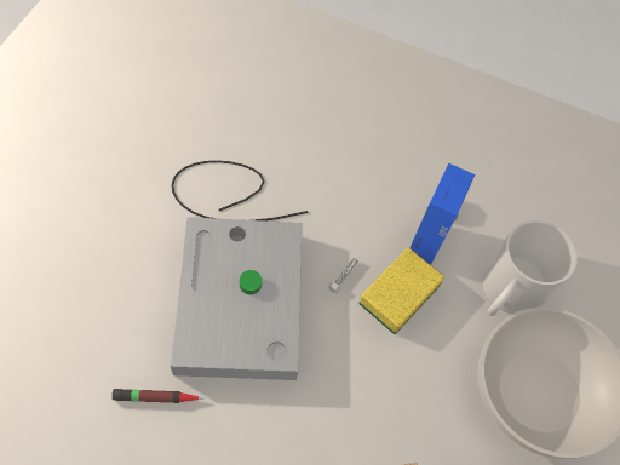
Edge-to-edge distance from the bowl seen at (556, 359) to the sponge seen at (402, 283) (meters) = 0.084 m
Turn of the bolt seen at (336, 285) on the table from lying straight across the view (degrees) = 55 degrees
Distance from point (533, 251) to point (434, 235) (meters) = 0.145 m
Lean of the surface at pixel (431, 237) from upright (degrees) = 0 degrees
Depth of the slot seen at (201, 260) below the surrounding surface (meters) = 0.004 m
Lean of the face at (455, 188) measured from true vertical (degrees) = 90 degrees
